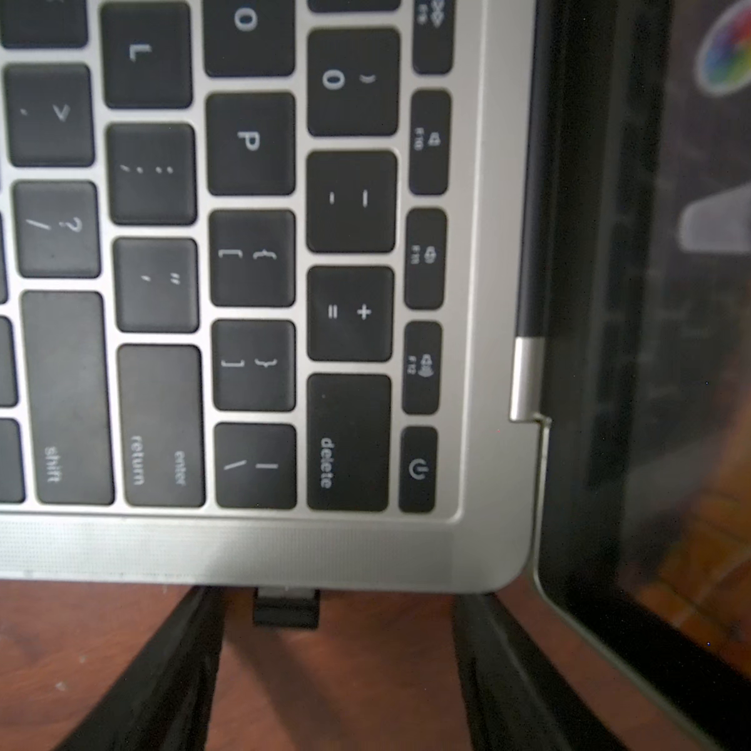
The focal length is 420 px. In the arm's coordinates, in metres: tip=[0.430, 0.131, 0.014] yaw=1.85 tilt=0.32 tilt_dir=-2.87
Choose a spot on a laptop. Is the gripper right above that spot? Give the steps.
Laptop: pixel (213, 546)
Where the gripper would land: (342, 603)
Error right in the picture ≈ -0.025 m
Error up in the picture ≈ 0.021 m
Picture right, in the arm's axes = (cos(yaw), sin(yaw)) = (cos(1.85), sin(1.85)) = (-0.276, 0.961)
Picture up, in the arm's axes = (-sin(yaw), cos(yaw)) = (-0.961, -0.276)
Move = error right * picture right + error up * picture up = -0.025 * (-0.276, 0.961) + 0.021 * (-0.961, -0.276) = (-0.013, -0.030) m
Goal = tip + move = (0.430, 0.131) + (-0.013, -0.030) = (0.417, 0.101) m
Length of the move = sqrt((-0.013)^2 + (-0.030)^2) = 0.033 m
Lined up (within 0.02 m)? 0.033 >= 0.02, so no
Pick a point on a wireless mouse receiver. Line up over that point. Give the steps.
Wireless mouse receiver: pixel (286, 607)
Where the gripper would land: (342, 603)
Error right in the picture ≈ -0.012 m
Error up in the picture ≈ 0.006 m
Picture right, in the arm's axes = (cos(yaw), sin(yaw)) = (cos(1.85), sin(1.85)) = (-0.276, 0.961)
Picture up, in the arm's axes = (-sin(yaw), cos(yaw)) = (-0.961, -0.276)
Move = error right * picture right + error up * picture up = -0.012 * (-0.276, 0.961) + 0.006 * (-0.961, -0.276) = (-0.002, -0.013) m
Goal = tip + move = (0.430, 0.131) + (-0.002, -0.013) = (0.428, 0.118) m
Length of the move = sqrt((-0.002)^2 + (-0.013)^2) = 0.013 m
Lined up before moving (within 0.02 m)? 0.013 < 0.02, so yes
